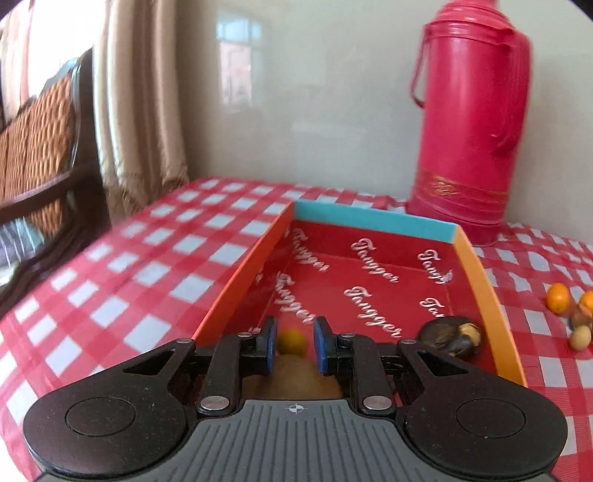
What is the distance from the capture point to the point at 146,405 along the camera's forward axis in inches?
2.12

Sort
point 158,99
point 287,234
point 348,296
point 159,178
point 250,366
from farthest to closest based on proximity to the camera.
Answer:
point 159,178 → point 158,99 → point 287,234 → point 348,296 → point 250,366

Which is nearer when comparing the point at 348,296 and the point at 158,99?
the point at 348,296

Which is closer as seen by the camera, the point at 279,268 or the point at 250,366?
the point at 250,366

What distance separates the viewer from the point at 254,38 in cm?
38.5

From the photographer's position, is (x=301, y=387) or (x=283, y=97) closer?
(x=301, y=387)

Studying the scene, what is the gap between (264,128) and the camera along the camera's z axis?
0.473 metres

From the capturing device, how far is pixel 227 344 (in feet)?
0.306

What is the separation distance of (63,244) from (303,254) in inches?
23.66

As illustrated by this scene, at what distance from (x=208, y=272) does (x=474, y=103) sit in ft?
1.103

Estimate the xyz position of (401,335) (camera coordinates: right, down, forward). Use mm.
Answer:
(79, 59, 191)

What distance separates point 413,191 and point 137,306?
14.44 inches

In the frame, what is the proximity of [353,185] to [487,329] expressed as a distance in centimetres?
37.1

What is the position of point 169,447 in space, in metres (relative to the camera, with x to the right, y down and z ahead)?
(-0.026, 0.039, 0.042)

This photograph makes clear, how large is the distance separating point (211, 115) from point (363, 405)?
57.1 centimetres

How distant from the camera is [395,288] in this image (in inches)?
9.31

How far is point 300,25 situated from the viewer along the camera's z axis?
13.85 inches

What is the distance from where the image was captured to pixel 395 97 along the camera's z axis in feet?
1.217

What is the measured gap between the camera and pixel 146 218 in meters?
0.359

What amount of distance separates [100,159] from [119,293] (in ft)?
1.296

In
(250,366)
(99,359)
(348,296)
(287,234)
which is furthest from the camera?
(287,234)

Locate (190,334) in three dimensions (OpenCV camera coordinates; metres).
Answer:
(-0.079, 0.058, 0.191)

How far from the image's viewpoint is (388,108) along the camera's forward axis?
38.5cm
